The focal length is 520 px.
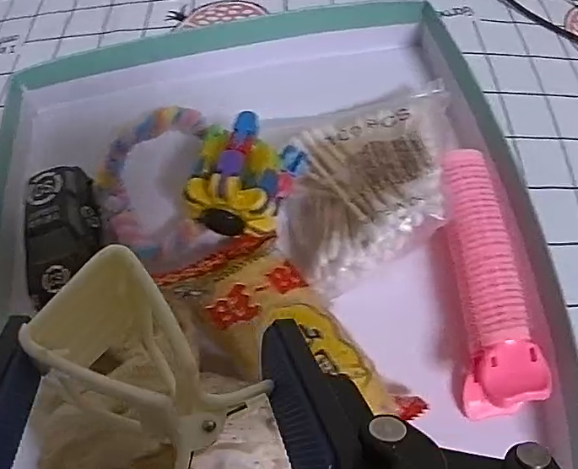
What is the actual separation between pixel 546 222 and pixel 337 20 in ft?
0.475

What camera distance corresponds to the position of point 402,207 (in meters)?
0.181

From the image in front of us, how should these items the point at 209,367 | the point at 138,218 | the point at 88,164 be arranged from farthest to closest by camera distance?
the point at 88,164, the point at 138,218, the point at 209,367

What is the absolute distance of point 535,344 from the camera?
0.179m

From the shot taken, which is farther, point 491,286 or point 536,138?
point 536,138

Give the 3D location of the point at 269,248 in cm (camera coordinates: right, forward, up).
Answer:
(-0.7, 19.6, -0.5)

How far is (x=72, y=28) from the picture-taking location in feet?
0.980

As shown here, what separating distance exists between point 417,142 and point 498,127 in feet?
0.149

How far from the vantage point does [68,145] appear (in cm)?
24.8

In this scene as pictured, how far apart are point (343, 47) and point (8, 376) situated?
237 millimetres

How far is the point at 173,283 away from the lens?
0.185 m

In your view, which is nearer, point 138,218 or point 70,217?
point 70,217

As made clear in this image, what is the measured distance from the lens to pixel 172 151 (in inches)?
9.46

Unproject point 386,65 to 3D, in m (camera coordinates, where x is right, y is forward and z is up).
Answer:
(0.055, 0.265, 0.087)

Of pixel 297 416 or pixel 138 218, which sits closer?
pixel 297 416

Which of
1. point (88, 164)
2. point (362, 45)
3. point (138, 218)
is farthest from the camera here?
point (362, 45)

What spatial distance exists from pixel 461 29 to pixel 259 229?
0.605 feet

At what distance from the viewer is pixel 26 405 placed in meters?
0.092

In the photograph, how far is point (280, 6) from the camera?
29.5cm

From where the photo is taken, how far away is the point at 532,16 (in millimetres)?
281

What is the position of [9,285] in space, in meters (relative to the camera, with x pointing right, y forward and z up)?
(-0.125, 0.210, -0.025)

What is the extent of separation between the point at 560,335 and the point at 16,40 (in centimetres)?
35.5

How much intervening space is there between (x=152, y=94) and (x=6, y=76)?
0.366 feet
